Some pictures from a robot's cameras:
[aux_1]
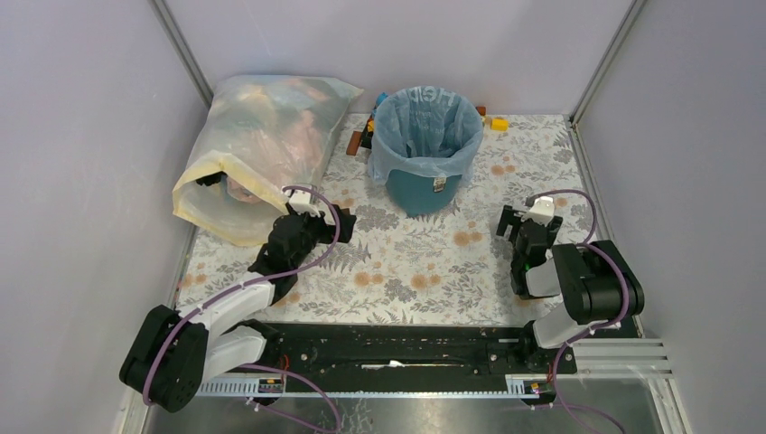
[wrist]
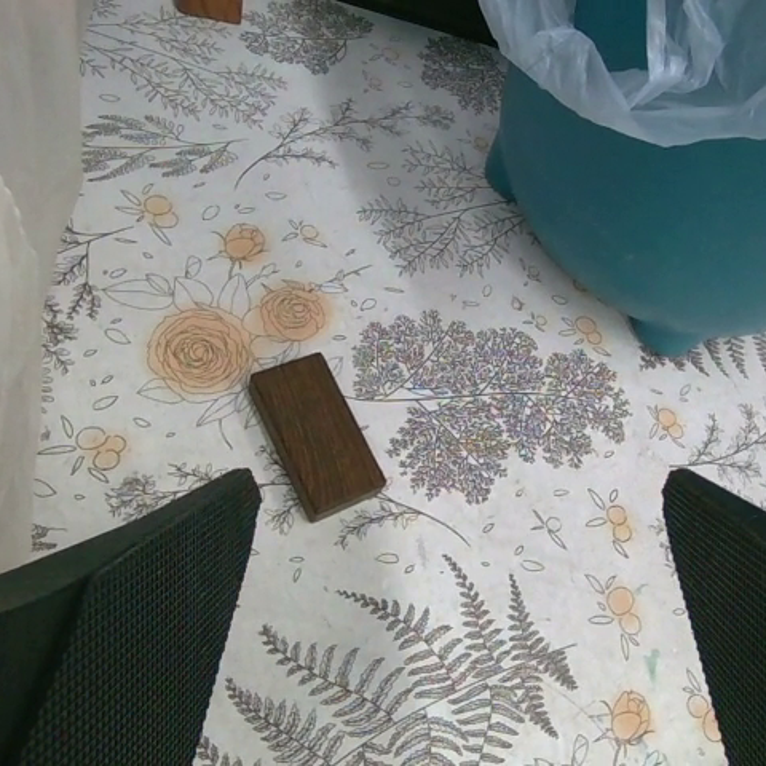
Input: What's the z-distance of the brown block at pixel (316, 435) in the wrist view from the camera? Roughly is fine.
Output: 257 mm
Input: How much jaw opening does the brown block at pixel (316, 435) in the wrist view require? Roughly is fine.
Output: 32 mm
